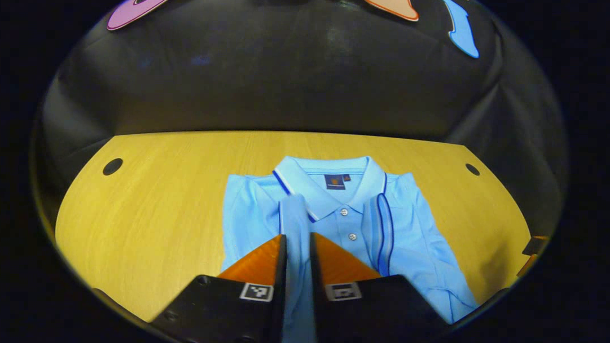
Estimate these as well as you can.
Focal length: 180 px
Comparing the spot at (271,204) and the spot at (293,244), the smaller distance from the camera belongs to the spot at (293,244).
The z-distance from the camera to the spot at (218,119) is twenty-eight centimetres.
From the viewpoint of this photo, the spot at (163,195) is eighteen centimetres away.
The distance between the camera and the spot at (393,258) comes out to fifteen centimetres.
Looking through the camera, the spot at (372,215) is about eighteen centimetres away.
